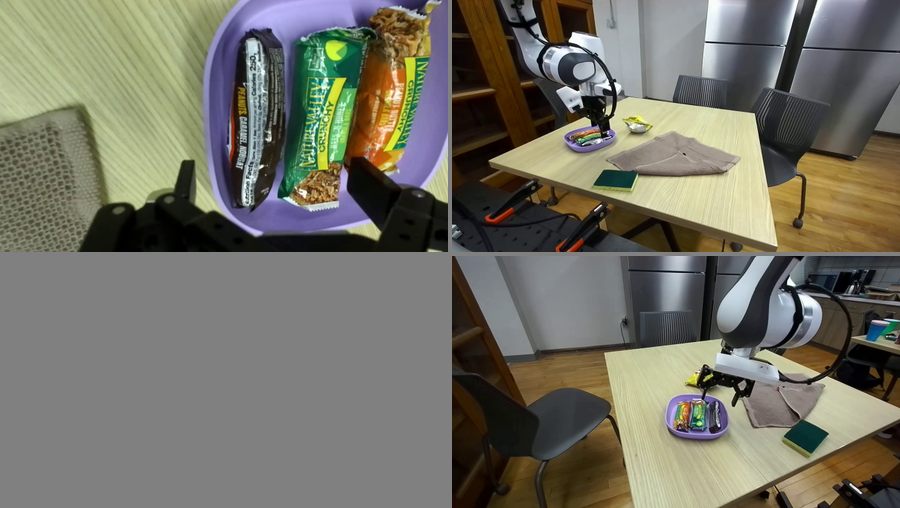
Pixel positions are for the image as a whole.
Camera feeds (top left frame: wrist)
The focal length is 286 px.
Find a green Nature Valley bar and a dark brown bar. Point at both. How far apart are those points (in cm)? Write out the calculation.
Green Nature Valley bar: pixel (319, 121), depth ≈ 19.1 cm
Dark brown bar: pixel (258, 117), depth ≈ 18.4 cm
Difference across the image ≈ 4.2 cm
Depth difference = 19.1 - 18.4 = 0.7 cm
Distance = sqrt(difference across the image^2 + depth difference^2) = sqrt(4.2^2 + 0.7^2) = 4.3 cm
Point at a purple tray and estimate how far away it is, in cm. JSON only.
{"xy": [216, 172], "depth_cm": 19.7}
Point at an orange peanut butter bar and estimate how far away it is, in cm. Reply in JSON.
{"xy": [384, 94], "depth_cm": 19.2}
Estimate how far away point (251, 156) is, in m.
0.198
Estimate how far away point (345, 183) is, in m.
0.249
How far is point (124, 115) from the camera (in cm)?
19.5
